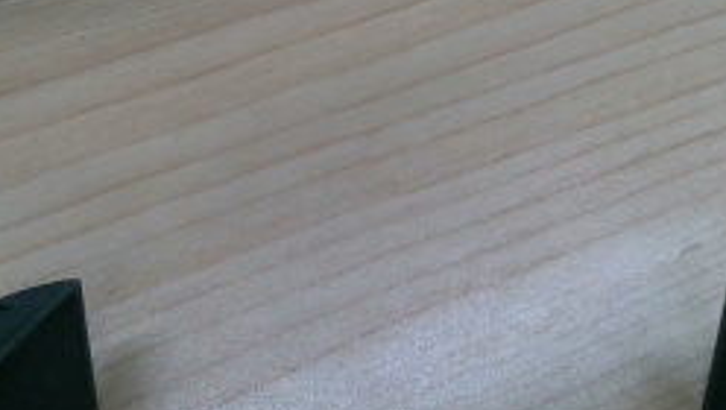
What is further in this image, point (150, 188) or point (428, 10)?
point (428, 10)

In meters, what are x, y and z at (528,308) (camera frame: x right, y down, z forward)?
(0.028, 0.018, 0.109)

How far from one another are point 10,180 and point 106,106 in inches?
0.92

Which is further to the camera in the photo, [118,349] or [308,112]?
[308,112]

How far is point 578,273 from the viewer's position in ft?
0.369

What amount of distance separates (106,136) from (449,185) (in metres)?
0.067

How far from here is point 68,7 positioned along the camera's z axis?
5.49 inches

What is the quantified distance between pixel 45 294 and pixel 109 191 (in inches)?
1.68

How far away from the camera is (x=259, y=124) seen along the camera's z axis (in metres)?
0.126

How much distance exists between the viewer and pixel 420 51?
0.447ft

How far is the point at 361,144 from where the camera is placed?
124 mm

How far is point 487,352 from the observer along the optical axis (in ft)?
0.344

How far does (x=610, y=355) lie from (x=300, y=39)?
0.284 ft

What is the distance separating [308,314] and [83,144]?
0.056 metres

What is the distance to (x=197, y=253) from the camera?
112mm

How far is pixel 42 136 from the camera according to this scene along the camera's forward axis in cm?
12.3

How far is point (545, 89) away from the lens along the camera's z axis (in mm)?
133

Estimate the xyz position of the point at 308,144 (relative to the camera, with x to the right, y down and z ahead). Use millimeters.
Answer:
(-11, -11, 124)

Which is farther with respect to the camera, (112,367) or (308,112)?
(308,112)

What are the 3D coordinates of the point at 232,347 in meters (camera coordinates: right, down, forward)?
(-0.022, 0.024, 0.103)

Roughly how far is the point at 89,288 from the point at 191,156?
0.031 metres
